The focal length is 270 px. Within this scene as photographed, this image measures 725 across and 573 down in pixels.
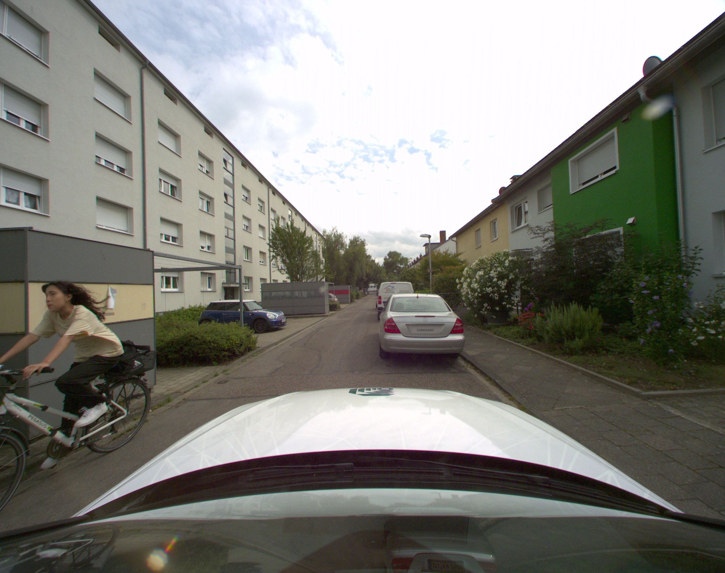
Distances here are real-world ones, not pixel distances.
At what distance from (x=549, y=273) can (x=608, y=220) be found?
7.36 feet

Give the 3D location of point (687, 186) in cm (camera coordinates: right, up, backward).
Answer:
(725, 220, -615)

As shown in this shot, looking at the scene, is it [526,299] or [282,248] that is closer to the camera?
[526,299]

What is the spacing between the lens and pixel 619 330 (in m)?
5.68

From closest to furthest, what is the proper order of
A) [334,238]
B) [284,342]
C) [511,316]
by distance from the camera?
1. [284,342]
2. [511,316]
3. [334,238]

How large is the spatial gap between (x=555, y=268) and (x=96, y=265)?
9.36m

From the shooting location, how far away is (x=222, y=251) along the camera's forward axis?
838 inches

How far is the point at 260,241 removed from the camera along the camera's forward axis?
2836 centimetres

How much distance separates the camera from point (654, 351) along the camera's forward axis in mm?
4407

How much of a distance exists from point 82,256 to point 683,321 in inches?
363

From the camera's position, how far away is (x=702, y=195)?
231 inches

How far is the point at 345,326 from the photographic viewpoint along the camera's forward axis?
1180cm

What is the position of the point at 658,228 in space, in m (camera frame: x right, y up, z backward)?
(6.82, 1.31, -6.36)

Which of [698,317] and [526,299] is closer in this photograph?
[698,317]

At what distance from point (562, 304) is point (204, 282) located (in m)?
20.7

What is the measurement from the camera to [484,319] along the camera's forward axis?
33.8 feet

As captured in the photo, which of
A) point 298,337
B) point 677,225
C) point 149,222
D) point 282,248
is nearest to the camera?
point 677,225

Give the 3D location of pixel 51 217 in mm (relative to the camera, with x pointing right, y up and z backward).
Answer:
(-11674, 2462, -10003)

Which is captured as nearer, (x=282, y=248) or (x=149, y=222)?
(x=149, y=222)

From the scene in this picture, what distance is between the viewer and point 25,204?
31.4 ft

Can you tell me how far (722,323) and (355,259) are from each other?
45.9 metres

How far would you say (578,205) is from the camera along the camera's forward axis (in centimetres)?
873

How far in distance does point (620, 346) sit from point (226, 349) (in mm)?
8263
